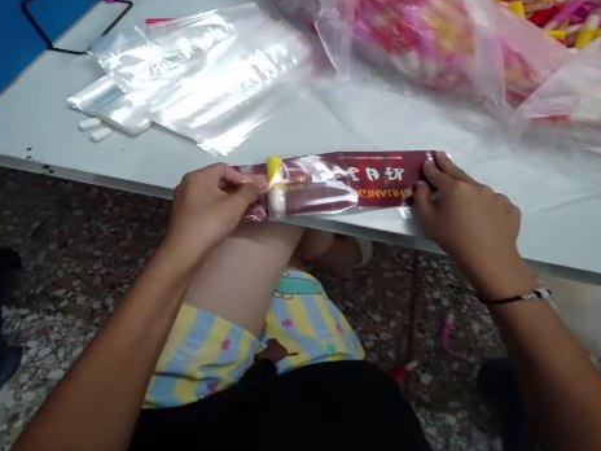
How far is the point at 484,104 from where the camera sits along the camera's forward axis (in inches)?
17.09

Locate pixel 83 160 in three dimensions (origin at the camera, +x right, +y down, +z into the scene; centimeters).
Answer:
(-22.3, -8.5, 39.5)

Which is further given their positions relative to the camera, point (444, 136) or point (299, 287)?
point (299, 287)

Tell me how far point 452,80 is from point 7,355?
1093mm

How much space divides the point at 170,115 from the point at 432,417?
38.42 inches

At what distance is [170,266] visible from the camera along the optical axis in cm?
29.8

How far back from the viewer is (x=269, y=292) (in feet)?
1.519

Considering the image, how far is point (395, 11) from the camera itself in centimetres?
38.7

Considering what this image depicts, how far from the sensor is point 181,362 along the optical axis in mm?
370

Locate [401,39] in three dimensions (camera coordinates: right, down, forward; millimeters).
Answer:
(113, -265, 404)

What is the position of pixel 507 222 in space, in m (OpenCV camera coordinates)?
(0.172, -0.007, 0.370)

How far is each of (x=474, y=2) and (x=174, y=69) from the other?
0.329 meters

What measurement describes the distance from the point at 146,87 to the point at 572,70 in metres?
0.453

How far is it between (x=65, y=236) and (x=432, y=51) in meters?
0.999

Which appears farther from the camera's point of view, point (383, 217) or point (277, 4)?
point (277, 4)

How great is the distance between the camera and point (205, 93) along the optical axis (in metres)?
0.415

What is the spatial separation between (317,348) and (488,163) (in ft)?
0.973

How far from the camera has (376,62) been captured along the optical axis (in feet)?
1.468

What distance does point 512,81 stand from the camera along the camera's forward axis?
1.419 ft

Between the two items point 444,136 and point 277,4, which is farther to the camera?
point 277,4

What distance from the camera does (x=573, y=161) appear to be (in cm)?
43.7
